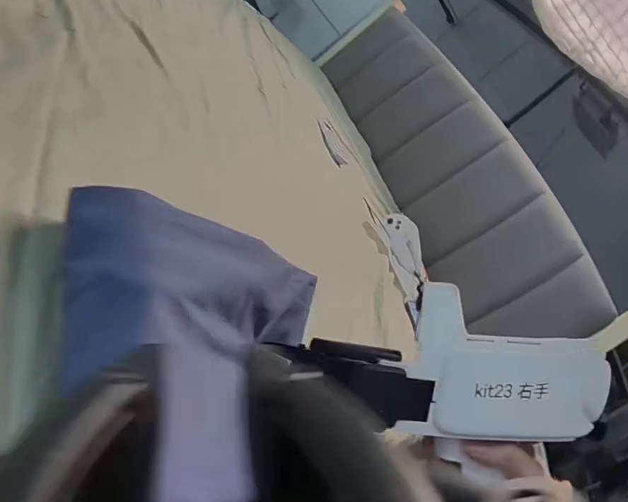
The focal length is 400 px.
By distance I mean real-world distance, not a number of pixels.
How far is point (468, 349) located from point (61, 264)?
0.769 feet

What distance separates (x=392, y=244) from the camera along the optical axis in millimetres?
833

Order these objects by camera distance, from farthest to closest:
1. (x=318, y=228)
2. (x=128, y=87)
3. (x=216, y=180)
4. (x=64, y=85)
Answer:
(x=318, y=228)
(x=216, y=180)
(x=128, y=87)
(x=64, y=85)

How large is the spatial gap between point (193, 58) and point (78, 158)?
1.051ft

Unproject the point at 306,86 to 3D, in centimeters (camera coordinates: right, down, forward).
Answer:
(-0.7, -41.0, 96.2)

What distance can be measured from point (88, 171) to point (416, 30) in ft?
3.887

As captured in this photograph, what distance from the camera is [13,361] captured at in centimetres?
13.9

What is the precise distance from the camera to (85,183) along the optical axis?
0.740 ft

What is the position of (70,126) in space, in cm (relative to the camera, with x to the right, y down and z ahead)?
(-16.7, -8.3, 23.3)

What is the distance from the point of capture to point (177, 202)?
0.307 meters

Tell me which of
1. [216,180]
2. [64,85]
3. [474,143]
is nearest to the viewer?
[64,85]

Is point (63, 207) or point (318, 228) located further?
point (318, 228)

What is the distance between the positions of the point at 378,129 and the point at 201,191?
87.8 cm

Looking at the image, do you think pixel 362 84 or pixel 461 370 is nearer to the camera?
pixel 461 370

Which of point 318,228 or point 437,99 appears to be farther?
point 437,99

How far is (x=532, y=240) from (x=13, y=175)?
93.4cm

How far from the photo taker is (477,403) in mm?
217

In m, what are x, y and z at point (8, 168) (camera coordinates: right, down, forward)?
(-0.168, -0.041, 0.175)

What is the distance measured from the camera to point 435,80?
1048mm

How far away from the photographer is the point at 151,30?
41.3 centimetres

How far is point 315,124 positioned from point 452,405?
2.299 ft

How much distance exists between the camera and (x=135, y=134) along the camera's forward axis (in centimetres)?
29.7

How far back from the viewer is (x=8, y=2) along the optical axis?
214 millimetres
